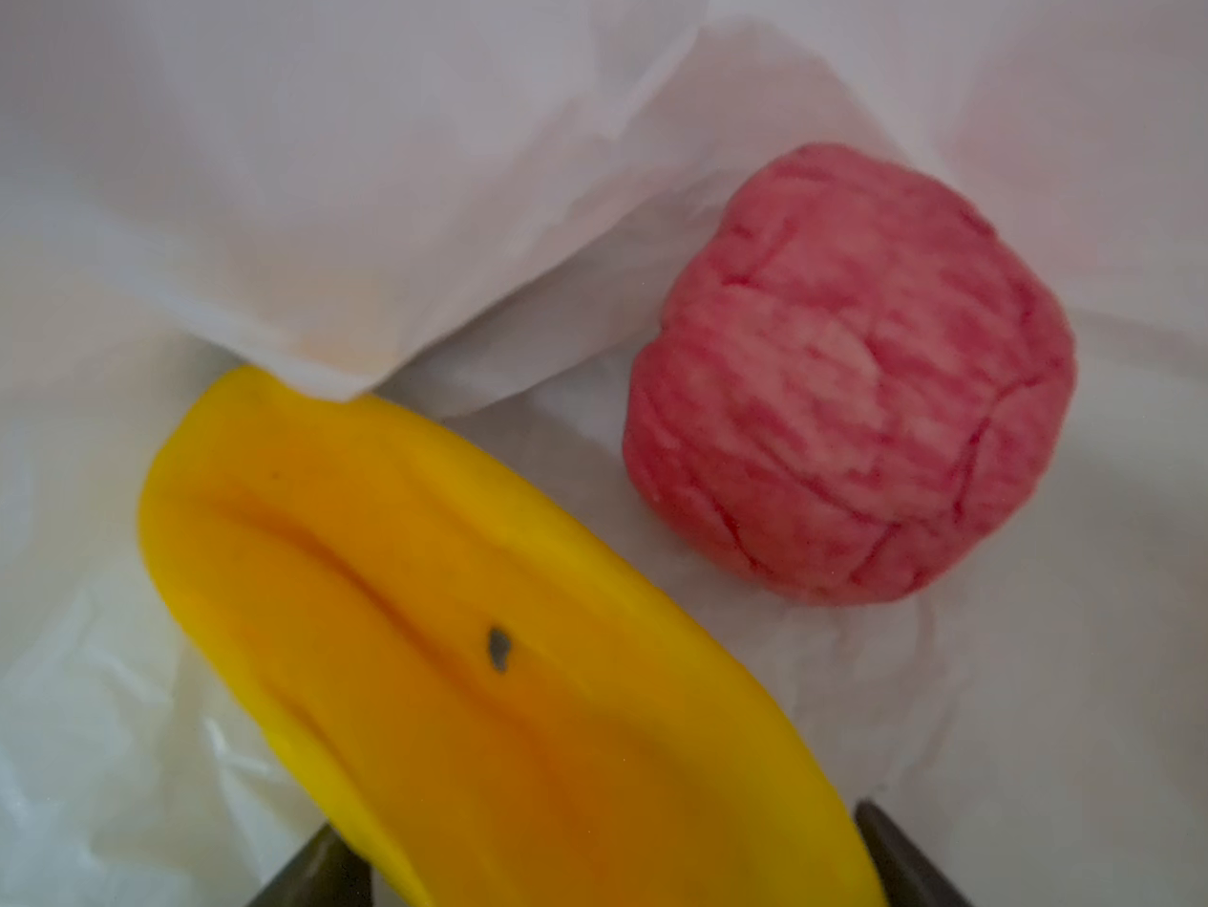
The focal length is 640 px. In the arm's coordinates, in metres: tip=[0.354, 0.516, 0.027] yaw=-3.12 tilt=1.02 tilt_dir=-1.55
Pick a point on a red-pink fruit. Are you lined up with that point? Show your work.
Red-pink fruit: pixel (849, 372)
Spot straight below the gripper: (610, 834)
Offset right in the image ≈ 0.033 m
Offset up in the image ≈ 0.051 m
Image right, in the arm's axes = (cos(yaw), sin(yaw)) = (cos(-3.12), sin(-3.12)) = (-1.000, -0.022)
Image up, in the arm's axes = (-sin(yaw), cos(yaw)) = (0.022, -1.000)
Move = offset right × image right + offset up × image up = 0.033 × (-1.000, -0.022) + 0.051 × (0.022, -1.000) = (-0.032, -0.052) m
Goal = tip + move = (0.354, 0.516) + (-0.032, -0.052) = (0.322, 0.464) m
Distance to move = √((-0.032)² + (-0.052)²) = 0.061 m
Lined up (within 0.02 m)? 0.061 ≥ 0.02, so no
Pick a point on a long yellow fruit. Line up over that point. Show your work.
Long yellow fruit: pixel (500, 662)
Spot straight below the gripper: (610, 834)
Offset right in the image ≈ -0.015 m
Offset up in the image ≈ 0.017 m
Image right, in the arm's axes = (cos(yaw), sin(yaw)) = (cos(-3.12), sin(-3.12)) = (-1.000, -0.022)
Image up, in the arm's axes = (-sin(yaw), cos(yaw)) = (0.022, -1.000)
Move = offset right × image right + offset up × image up = -0.015 × (-1.000, -0.022) + 0.017 × (0.022, -1.000) = (0.015, -0.017) m
Goal = tip + move = (0.354, 0.516) + (0.015, -0.017) = (0.369, 0.499) m
Distance to move = √(0.015² + (-0.017)²) = 0.023 m
Lined up before the move (within 0.02 m)? 0.023 ≥ 0.02, so no
